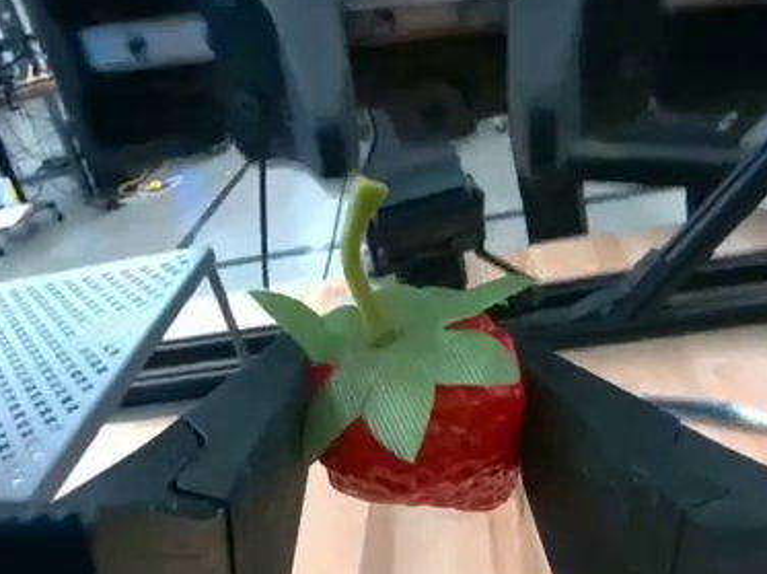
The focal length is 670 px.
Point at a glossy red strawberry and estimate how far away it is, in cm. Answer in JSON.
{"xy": [426, 412], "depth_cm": 8.7}
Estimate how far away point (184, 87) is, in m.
0.17
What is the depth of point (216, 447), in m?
0.07
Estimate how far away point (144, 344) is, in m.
0.38
